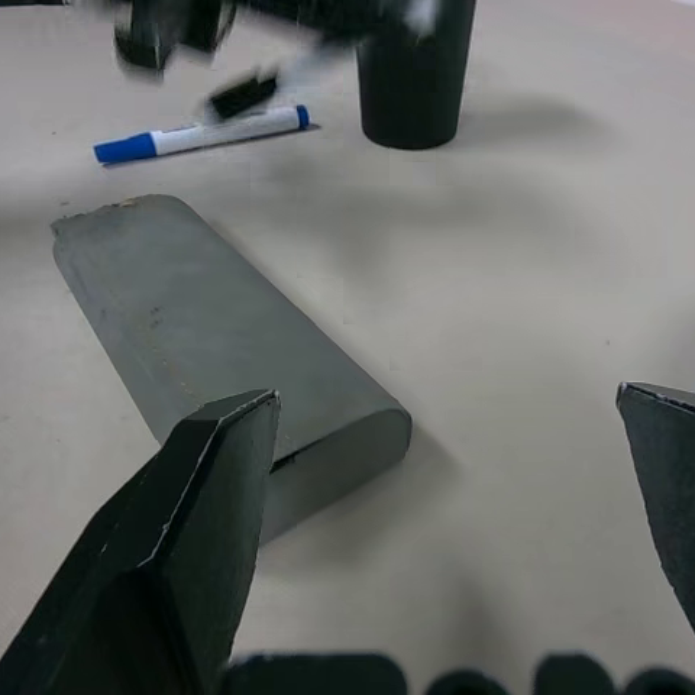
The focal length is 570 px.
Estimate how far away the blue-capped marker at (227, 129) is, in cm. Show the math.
Actual span ~ 12.9 cm
Opposite edges: (94, 154), (307, 115)
Apparent span = sqrt((307 - 94)**2 + (154 - 115)**2) = 217 px
Distance from the camera = focal length * actual span / apparent span = 570 * 12.9 / 217 = 33.9 cm
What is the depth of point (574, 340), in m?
0.216
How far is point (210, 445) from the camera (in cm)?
7.3
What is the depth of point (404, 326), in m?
0.223
